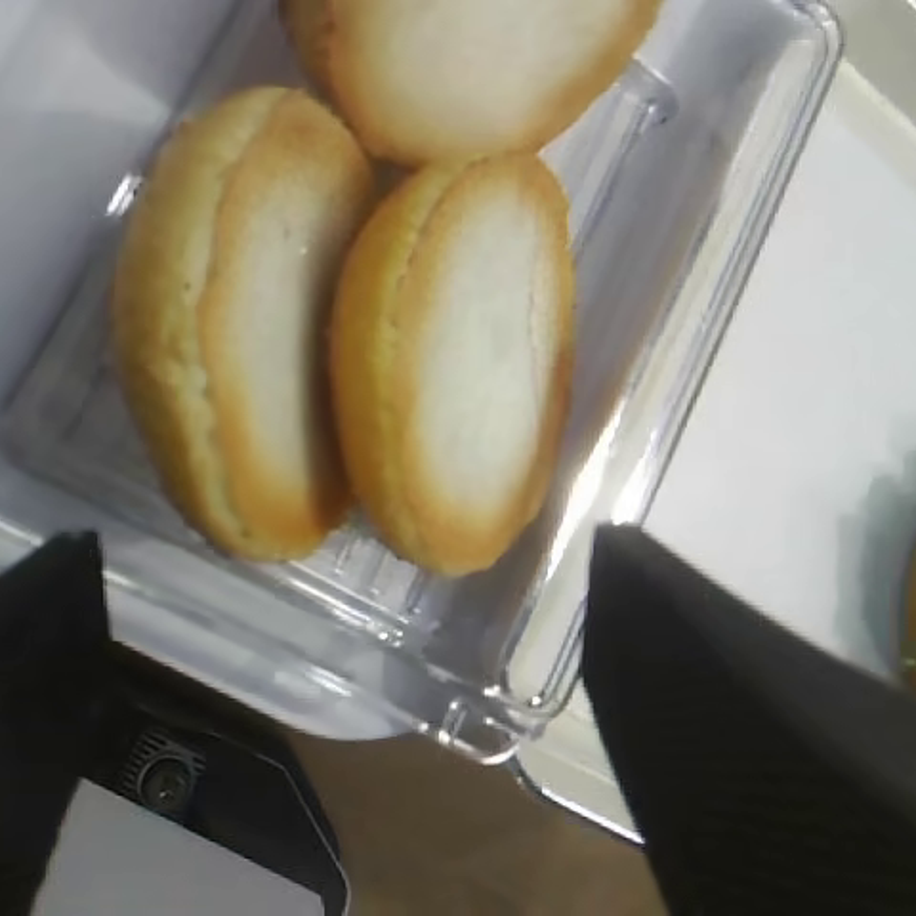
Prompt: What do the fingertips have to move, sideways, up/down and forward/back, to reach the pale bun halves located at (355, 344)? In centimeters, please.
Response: 0.3 centimeters right, 1.8 centimeters up, 6.8 centimeters forward

